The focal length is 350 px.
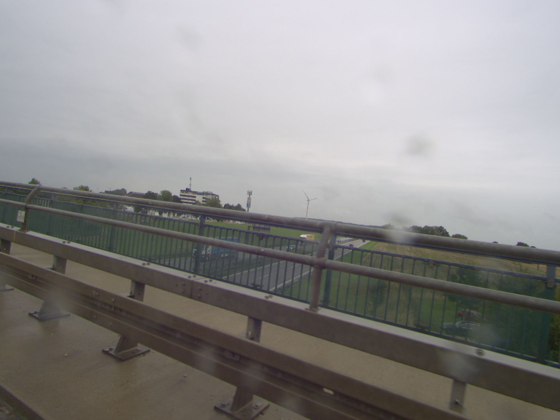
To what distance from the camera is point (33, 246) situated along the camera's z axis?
12.9 ft

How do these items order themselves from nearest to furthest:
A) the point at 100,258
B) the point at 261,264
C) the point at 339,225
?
the point at 339,225
the point at 261,264
the point at 100,258

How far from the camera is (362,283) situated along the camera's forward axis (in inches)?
185

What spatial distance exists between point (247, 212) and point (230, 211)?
0.16 metres

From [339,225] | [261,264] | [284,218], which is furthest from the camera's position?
[261,264]

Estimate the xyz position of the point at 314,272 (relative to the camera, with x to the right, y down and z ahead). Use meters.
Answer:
(0.50, 0.87, 5.02)

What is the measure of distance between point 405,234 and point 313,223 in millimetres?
639

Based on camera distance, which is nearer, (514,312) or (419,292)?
(514,312)

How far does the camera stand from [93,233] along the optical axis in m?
7.70

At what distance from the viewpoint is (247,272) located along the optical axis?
5.55 m

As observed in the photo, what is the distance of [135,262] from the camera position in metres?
6.89

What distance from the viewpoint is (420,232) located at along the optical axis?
2.14 m

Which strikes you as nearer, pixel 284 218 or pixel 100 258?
pixel 284 218

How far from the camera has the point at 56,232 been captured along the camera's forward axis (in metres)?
8.32

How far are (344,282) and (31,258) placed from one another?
229 inches

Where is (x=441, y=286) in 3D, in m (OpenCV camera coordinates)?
(1.98, 0.90, 4.28)

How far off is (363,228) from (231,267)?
12.4 feet

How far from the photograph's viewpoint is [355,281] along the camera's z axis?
4735mm

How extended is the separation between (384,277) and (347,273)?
492mm

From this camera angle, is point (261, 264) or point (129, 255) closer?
point (261, 264)

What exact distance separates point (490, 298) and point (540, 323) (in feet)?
1.61

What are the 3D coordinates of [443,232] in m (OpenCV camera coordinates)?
(0.95, 0.12, 2.04)

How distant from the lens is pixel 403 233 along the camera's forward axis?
220 centimetres
